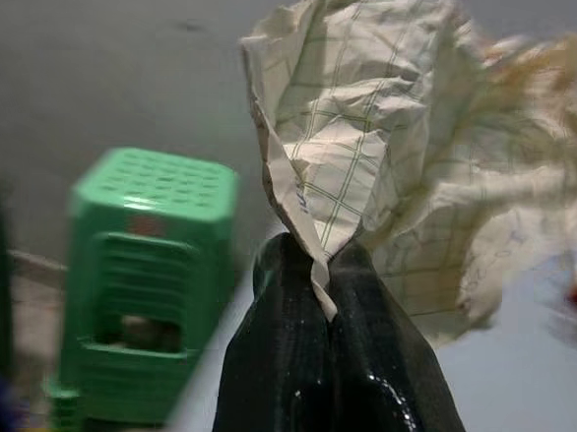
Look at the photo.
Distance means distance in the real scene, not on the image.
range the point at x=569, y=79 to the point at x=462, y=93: 3.5 cm
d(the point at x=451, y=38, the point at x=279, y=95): 6.4 cm
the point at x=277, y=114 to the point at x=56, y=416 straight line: 98.8 cm
